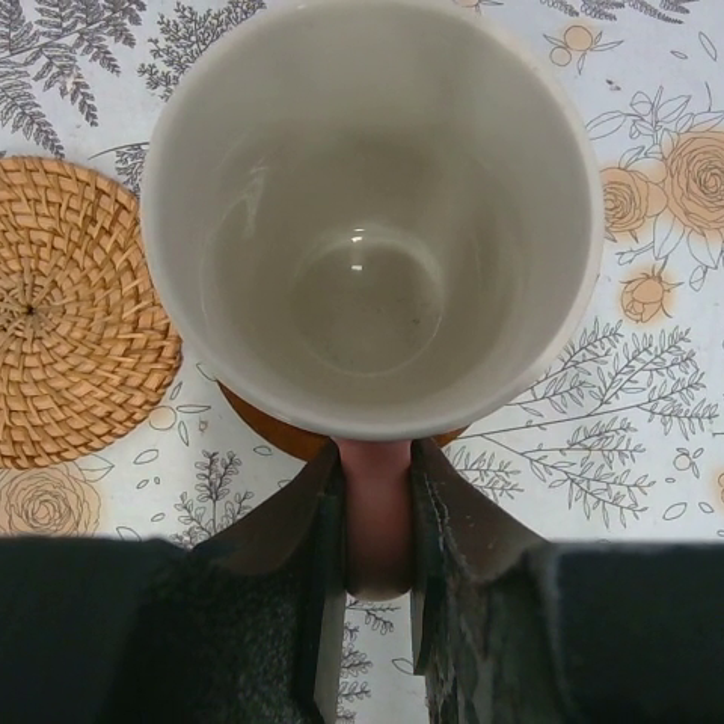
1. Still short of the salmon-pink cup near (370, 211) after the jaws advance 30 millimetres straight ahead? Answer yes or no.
yes
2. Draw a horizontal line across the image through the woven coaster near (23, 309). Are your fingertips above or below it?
below
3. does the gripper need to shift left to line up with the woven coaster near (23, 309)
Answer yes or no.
yes
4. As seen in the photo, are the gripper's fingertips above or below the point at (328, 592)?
above
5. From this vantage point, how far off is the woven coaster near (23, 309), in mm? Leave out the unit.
198
